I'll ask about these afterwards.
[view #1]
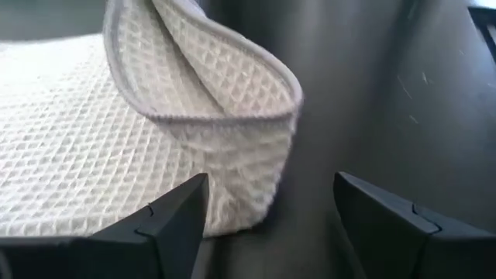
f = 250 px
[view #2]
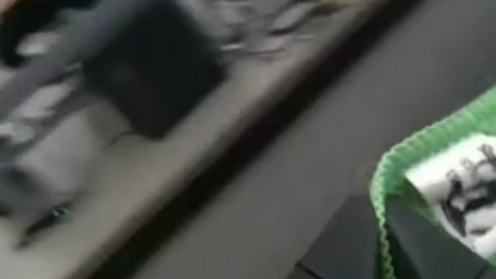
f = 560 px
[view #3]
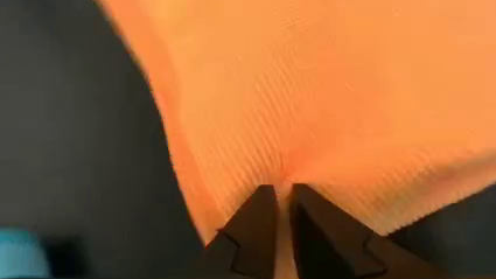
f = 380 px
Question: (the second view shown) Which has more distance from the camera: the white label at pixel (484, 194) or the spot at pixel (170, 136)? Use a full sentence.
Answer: Measured from the camera, the farther of the spot at pixel (170, 136) and the white label at pixel (484, 194) is the spot at pixel (170, 136).

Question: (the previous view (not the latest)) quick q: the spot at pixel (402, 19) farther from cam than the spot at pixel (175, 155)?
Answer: No.

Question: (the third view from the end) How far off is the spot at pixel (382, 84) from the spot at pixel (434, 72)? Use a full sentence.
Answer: Measured in 3D, the distance from the spot at pixel (434, 72) to the spot at pixel (382, 84) is 0.042m.

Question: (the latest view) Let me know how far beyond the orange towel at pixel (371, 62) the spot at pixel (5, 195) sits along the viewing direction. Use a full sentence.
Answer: The range offset of the spot at pixel (5, 195) beyond the orange towel at pixel (371, 62) is 0.052m.

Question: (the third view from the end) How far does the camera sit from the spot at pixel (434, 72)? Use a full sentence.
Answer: The distance between the lens and the spot at pixel (434, 72) is 0.183m.

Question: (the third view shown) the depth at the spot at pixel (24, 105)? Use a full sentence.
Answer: The range from the camera to the spot at pixel (24, 105) is 0.188m.

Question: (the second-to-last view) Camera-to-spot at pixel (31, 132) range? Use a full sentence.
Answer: Along the camera's viewing axis, the spot at pixel (31, 132) is 2.955m out.

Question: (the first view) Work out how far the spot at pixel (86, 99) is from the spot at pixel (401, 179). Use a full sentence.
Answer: From the spot at pixel (86, 99) to the spot at pixel (401, 179) it is 0.218m.

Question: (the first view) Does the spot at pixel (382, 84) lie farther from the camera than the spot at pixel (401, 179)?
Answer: Yes.

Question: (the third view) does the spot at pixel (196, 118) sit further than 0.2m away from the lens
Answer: No.

